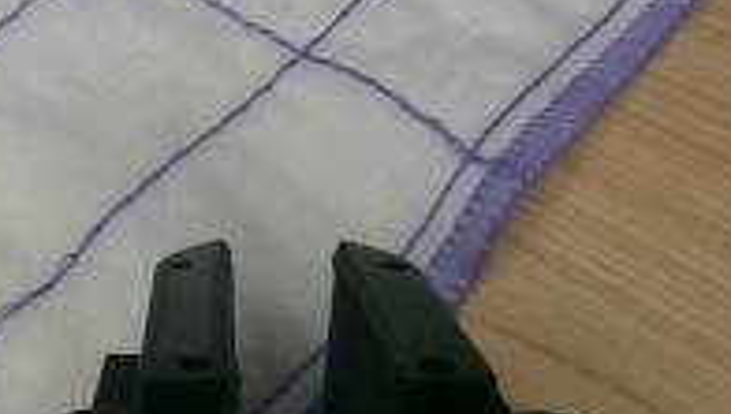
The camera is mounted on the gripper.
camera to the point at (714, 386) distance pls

About 12.1 cm

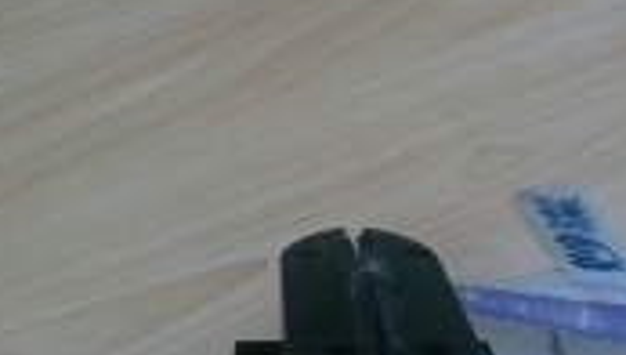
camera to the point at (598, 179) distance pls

About 23.2 cm

